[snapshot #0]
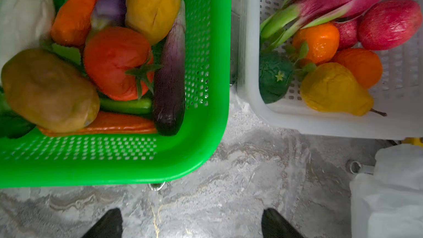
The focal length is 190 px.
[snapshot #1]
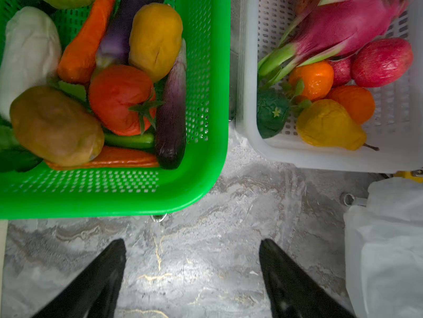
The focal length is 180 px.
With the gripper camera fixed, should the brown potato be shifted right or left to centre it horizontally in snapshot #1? right
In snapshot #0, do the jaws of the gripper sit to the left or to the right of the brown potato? right
